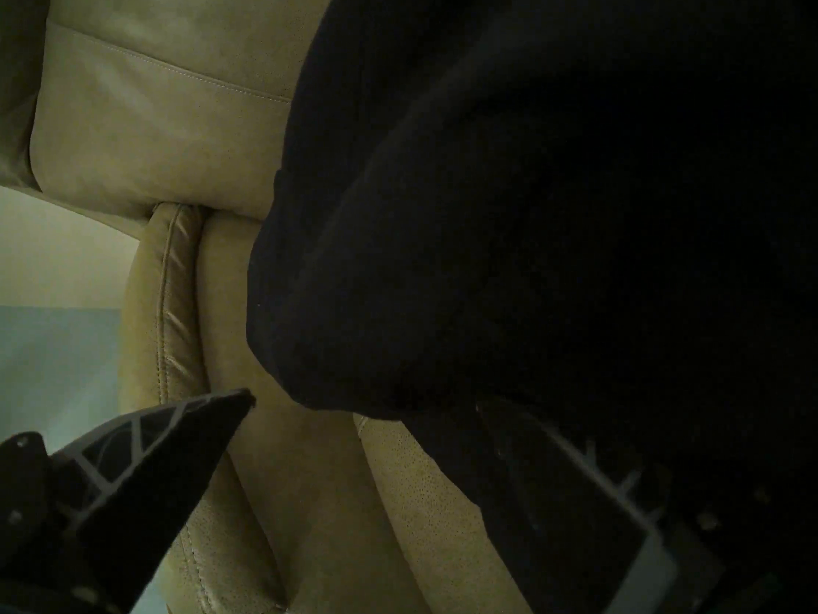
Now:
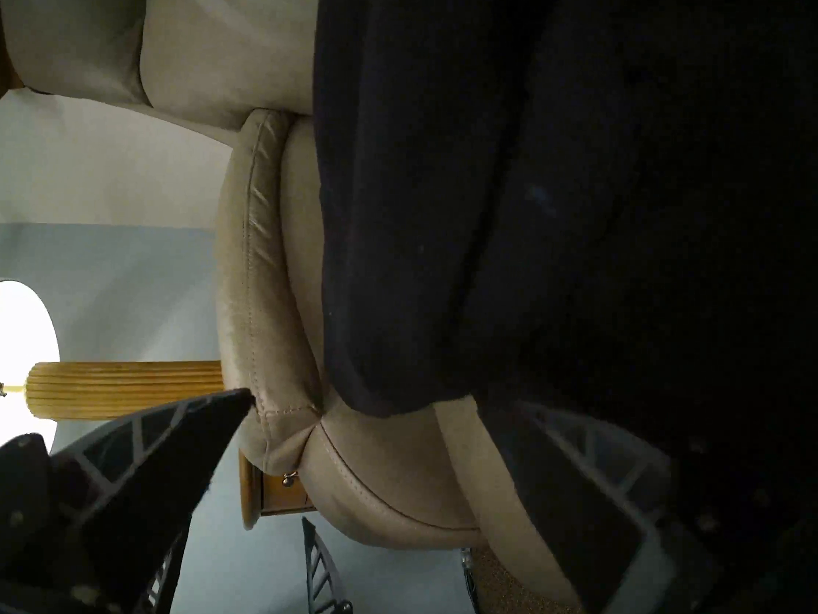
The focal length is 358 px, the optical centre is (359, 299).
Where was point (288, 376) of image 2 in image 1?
[242, 576]
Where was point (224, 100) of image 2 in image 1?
[126, 190]
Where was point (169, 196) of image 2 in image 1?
[56, 274]
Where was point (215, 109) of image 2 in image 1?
[116, 199]
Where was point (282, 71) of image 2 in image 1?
[196, 165]
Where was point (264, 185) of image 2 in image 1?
[180, 303]
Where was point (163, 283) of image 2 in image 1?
[50, 374]
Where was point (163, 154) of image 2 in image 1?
[52, 228]
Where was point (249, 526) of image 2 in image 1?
out of view
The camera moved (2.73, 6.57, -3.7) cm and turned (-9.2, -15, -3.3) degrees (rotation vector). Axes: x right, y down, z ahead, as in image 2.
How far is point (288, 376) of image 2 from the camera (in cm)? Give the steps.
Same point in image 1: (242, 576)
Lens distortion: too large to triangulate
Depth by eye: about 24.6 cm
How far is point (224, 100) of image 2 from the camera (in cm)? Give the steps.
Same point in image 1: (126, 190)
Lens distortion: too large to triangulate
Depth by eye: about 46.2 cm
